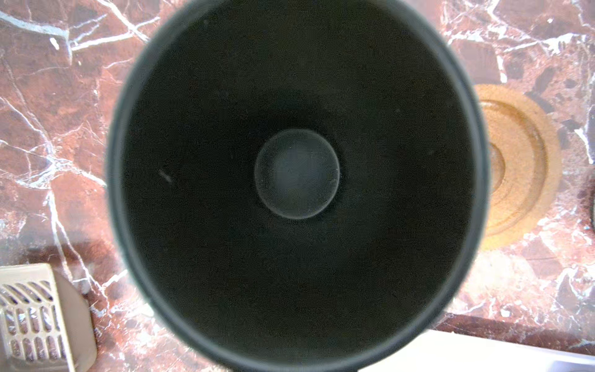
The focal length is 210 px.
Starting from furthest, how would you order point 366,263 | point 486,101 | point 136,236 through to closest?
1. point 486,101
2. point 366,263
3. point 136,236

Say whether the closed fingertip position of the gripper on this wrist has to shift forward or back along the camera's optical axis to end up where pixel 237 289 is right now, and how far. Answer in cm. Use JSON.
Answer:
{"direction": "back", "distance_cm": 2.2}

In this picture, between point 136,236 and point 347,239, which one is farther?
point 347,239

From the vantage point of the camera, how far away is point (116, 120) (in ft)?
0.162

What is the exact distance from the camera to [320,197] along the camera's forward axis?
0.147m

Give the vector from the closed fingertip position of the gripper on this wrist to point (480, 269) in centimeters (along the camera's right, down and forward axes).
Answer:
(14.5, 1.1, 6.9)

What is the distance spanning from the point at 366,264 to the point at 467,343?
6.42 inches

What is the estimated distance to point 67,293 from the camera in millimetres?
156

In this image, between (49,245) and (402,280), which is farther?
(49,245)

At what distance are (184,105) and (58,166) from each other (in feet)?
0.611

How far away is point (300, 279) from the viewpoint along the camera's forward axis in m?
0.088

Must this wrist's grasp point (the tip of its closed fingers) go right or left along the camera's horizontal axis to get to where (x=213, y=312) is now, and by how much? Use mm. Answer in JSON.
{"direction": "left", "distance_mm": 23}

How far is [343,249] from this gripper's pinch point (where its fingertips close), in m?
0.032

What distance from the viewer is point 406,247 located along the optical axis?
0.067 m

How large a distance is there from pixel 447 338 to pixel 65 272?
1.028 feet

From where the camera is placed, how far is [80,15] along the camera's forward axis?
159 mm

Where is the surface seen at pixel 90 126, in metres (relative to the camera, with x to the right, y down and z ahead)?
(-0.162, -0.043, 0.164)

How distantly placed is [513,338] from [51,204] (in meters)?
0.385

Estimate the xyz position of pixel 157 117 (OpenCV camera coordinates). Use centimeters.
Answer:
(-3.9, -1.8, 5.8)

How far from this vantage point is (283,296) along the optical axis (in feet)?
0.255

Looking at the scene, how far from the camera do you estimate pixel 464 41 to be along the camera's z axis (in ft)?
0.500

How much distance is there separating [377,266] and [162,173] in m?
0.076

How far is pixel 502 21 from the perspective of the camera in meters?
0.151

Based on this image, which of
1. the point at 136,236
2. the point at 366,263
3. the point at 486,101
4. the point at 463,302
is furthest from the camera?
the point at 463,302

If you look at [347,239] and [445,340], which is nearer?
[347,239]

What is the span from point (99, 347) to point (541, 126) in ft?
1.234

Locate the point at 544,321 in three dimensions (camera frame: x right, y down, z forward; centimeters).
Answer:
(19.5, 10.0, 16.4)
